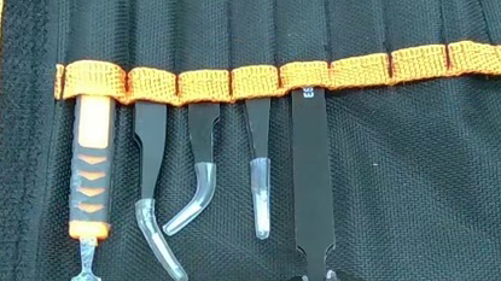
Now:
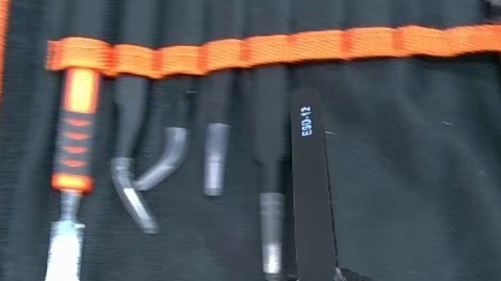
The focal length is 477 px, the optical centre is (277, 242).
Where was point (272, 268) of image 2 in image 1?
out of view
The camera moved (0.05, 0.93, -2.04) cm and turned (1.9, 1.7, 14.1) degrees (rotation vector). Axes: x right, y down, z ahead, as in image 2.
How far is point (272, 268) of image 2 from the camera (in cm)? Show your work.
In image 1: out of view, so can't triangulate
Depth by eye ≈ 14.2 cm
